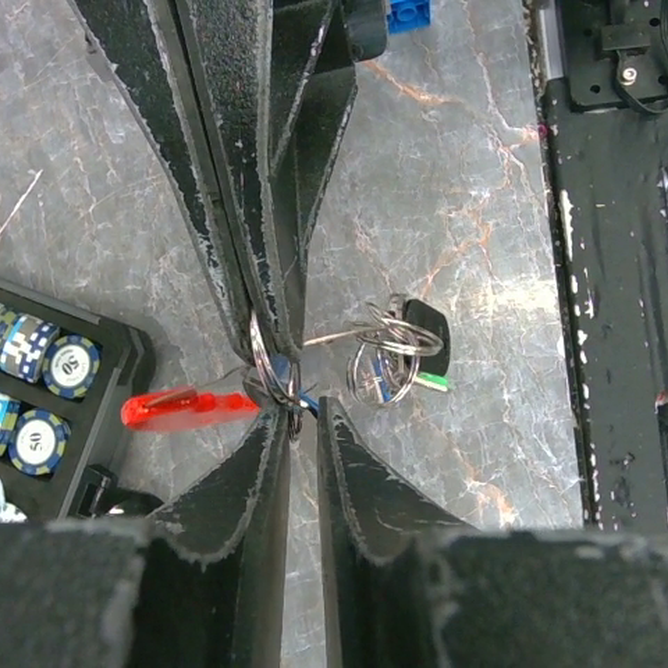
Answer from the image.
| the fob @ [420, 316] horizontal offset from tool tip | 0.074 metres right |
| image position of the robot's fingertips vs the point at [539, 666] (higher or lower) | higher |
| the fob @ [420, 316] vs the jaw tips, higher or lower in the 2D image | higher |
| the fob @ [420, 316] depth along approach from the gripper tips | 0.172 metres |
